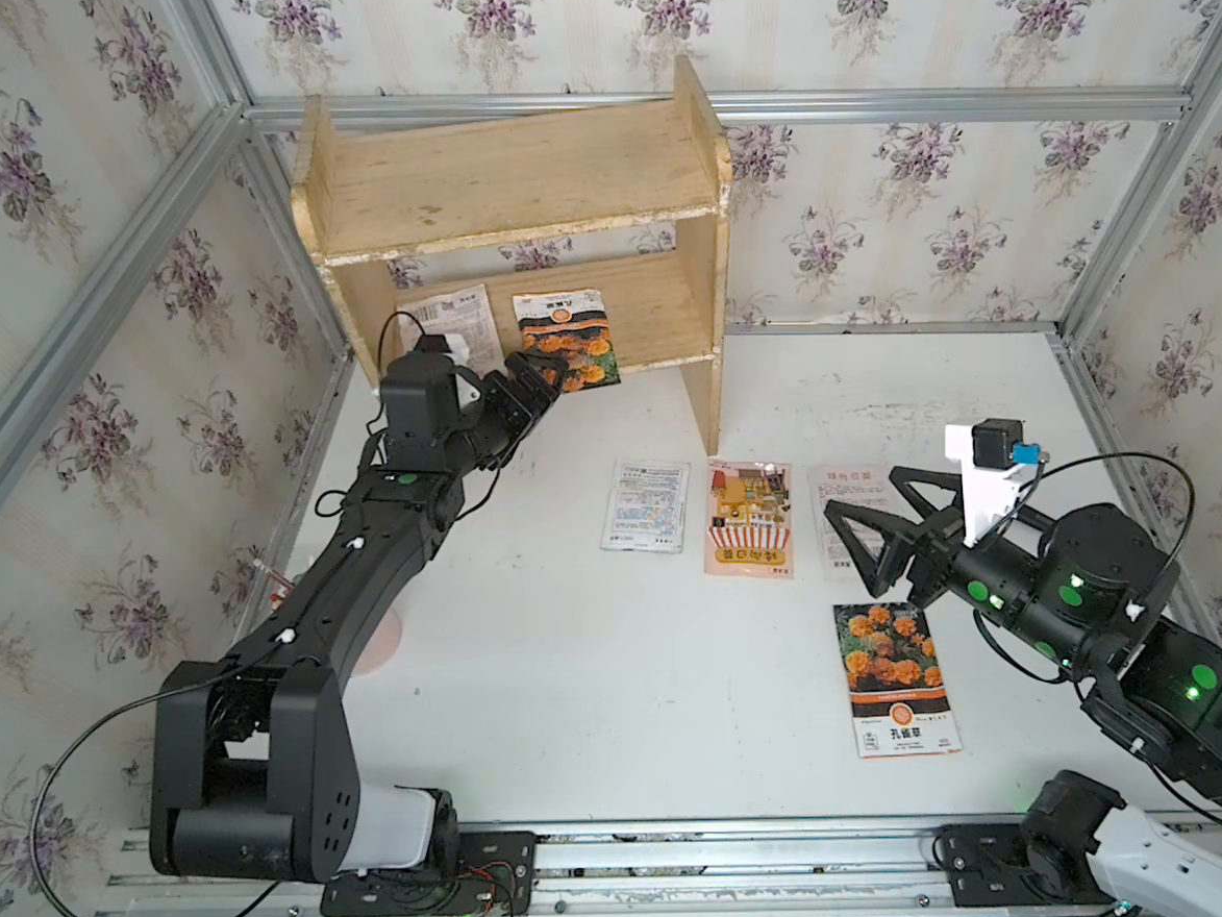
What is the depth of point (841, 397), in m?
1.152
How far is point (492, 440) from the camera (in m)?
0.736
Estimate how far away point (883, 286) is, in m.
1.224
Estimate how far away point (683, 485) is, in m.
1.043
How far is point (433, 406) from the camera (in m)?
0.656
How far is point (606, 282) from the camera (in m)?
0.992
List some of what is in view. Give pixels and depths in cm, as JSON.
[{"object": "white printed seed packet", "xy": [649, 498], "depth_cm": 102.7}]
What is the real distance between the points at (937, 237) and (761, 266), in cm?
26.9
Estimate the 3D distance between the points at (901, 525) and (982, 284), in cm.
80.0
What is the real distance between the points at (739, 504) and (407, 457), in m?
0.486
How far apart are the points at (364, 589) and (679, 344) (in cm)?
49.8
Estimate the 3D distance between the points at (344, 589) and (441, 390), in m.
0.202
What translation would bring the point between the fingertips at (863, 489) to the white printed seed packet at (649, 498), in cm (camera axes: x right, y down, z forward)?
-19.9, 5.7, 38.1
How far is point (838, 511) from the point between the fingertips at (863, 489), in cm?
5.3
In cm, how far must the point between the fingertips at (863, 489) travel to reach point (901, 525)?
9.7
